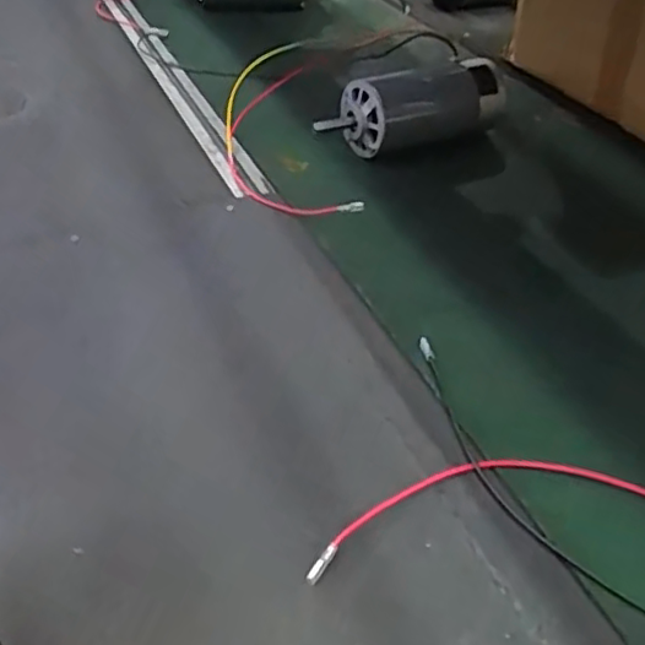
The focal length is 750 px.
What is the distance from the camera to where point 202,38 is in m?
1.041

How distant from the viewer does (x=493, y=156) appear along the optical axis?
2.682 feet

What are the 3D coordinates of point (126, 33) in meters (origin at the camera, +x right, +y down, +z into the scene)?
(-0.287, -0.423, 1.083)

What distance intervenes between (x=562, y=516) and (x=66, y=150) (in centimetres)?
63.6

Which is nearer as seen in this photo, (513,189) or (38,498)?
(38,498)

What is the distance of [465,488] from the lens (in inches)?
17.57

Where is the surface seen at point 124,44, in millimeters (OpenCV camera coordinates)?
(-285, -399, 1062)

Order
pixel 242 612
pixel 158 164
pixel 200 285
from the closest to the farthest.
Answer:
pixel 242 612
pixel 200 285
pixel 158 164

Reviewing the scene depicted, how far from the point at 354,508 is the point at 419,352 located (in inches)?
5.87

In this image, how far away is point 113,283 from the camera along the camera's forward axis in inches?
24.41

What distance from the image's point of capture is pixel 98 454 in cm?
46.4

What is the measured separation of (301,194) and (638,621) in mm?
474

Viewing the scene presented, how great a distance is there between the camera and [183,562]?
0.411 metres

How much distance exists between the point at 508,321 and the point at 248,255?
0.224 metres

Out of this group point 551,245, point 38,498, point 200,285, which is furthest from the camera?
point 551,245

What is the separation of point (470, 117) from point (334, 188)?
21.0 centimetres

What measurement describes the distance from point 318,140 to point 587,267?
1.054 feet

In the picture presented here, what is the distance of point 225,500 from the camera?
44.0 cm

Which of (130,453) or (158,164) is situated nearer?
(130,453)

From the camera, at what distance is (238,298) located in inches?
23.48

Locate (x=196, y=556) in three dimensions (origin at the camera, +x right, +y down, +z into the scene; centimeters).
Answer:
(-7.0, 13.0, 41.5)

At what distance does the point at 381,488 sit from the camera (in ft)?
1.443
